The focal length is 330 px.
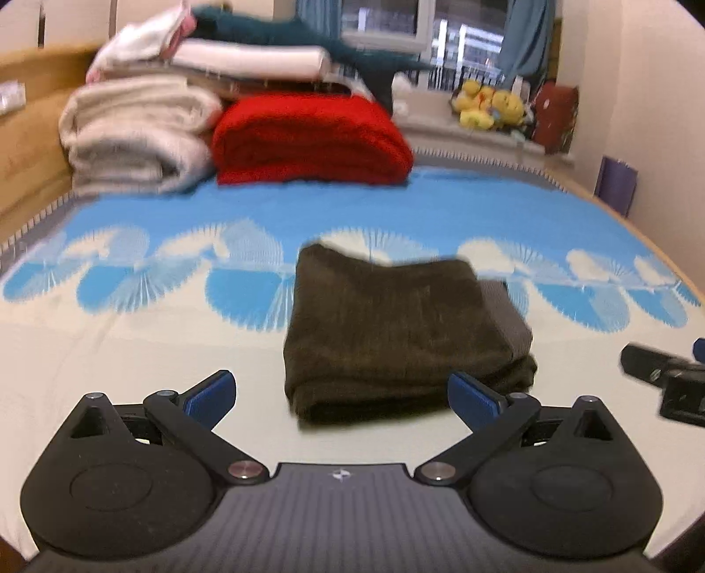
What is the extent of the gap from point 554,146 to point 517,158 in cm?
21.7

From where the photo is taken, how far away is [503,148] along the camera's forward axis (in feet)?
4.170

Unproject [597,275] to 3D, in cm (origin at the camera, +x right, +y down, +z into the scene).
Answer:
(60.3, -4.8, 61.2)

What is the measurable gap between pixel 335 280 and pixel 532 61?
204.7cm

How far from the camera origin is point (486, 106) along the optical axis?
1.251 meters

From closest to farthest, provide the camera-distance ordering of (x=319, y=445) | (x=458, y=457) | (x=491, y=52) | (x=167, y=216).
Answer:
1. (x=458, y=457)
2. (x=319, y=445)
3. (x=167, y=216)
4. (x=491, y=52)

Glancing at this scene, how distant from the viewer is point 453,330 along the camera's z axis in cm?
36.5

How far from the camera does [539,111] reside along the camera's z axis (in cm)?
123.9

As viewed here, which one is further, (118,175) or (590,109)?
(590,109)

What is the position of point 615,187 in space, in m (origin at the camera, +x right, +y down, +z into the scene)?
(1.216, -0.482, 1.041)

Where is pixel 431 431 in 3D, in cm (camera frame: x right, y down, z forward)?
(9.3, 14.5, 32.2)

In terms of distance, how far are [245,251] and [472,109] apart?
1.260 metres

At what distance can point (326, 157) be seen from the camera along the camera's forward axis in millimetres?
841

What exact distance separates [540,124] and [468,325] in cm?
148.3

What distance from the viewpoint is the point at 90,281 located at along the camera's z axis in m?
0.490

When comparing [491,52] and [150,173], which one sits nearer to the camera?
[150,173]

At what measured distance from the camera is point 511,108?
47.54 inches

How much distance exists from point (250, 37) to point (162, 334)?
0.950 metres

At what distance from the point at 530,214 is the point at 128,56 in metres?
1.333

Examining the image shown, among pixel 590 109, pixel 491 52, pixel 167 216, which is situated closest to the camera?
pixel 167 216

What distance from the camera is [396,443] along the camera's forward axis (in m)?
0.310

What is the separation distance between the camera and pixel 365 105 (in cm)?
84.8
